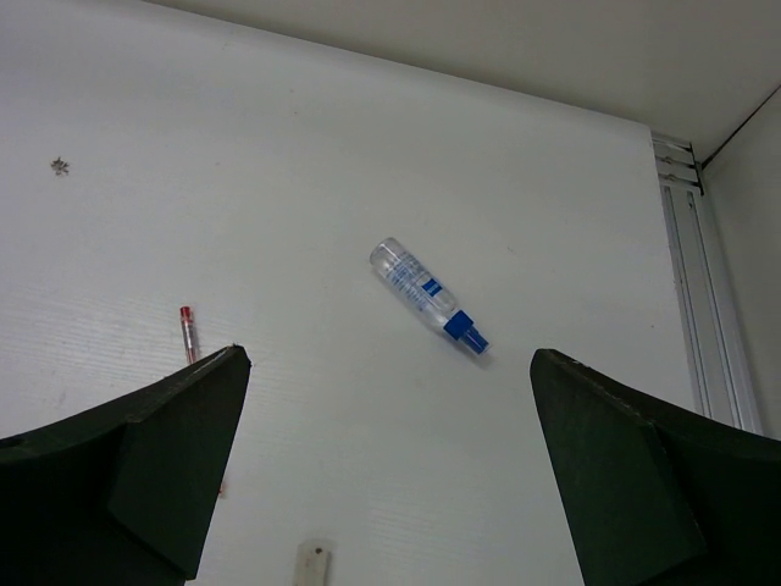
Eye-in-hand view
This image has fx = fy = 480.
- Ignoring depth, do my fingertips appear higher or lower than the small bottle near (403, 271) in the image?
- lower
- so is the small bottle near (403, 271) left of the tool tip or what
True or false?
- false
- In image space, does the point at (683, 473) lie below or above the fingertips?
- below
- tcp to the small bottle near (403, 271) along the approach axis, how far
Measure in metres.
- approximately 0.202 m
